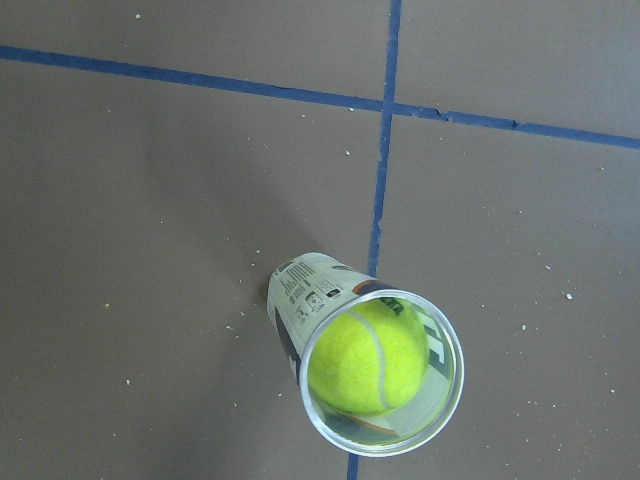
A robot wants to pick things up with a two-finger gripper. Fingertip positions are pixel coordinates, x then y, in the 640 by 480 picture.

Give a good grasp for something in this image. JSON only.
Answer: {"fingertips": [[292, 390], [405, 283]]}

